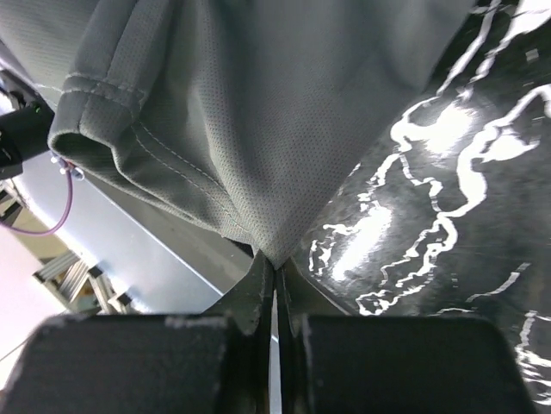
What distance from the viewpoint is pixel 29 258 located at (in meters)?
2.168

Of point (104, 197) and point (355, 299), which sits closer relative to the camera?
point (355, 299)

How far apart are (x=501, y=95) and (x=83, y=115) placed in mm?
185

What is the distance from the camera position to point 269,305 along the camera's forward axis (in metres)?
0.084

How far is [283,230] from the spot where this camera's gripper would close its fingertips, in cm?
2.2

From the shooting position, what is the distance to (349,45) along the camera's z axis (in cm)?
15.0

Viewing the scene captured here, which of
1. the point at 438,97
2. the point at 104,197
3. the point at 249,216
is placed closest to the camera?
the point at 249,216

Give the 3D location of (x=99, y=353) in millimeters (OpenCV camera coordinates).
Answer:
(-17, 14, 32)

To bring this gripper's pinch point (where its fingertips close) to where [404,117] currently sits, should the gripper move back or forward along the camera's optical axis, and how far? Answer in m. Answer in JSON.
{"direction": "forward", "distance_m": 0.043}

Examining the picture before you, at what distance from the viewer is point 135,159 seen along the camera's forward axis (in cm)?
15.0

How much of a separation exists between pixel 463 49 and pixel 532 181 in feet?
0.250

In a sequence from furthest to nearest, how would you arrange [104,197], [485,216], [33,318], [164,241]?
1. [33,318]
2. [104,197]
3. [164,241]
4. [485,216]

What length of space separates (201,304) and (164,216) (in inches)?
7.09

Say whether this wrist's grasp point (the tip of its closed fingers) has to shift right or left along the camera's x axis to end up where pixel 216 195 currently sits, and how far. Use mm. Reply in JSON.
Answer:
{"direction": "left", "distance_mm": 28}

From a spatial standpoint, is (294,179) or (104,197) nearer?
(294,179)

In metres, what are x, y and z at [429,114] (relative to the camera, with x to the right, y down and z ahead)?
(0.082, -0.052, 0.183)

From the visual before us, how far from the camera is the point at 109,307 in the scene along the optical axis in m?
0.892

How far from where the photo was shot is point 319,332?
3.3cm

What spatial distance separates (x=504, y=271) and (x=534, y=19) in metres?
0.141

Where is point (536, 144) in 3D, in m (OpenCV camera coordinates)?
(0.125, -0.032, 0.161)

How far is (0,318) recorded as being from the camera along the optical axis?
6.454 ft

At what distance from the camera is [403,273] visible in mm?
259

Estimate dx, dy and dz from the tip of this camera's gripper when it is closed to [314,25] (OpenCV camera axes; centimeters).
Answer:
(1.8, -10.3, 0.2)

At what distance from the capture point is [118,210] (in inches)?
20.87

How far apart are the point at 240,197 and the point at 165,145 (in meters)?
0.051

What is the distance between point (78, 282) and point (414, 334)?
96.81 inches

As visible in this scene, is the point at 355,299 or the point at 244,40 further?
the point at 355,299
